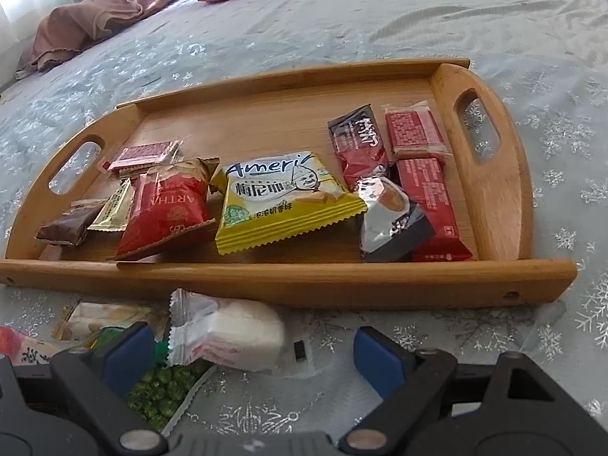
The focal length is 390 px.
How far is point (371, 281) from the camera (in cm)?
15.8
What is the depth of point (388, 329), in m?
0.163
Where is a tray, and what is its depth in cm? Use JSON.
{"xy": [273, 113], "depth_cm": 32.6}
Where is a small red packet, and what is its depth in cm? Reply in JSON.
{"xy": [414, 133], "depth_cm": 24.2}
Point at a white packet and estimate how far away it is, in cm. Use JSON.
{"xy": [232, 332], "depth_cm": 15.9}
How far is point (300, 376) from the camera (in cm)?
15.8
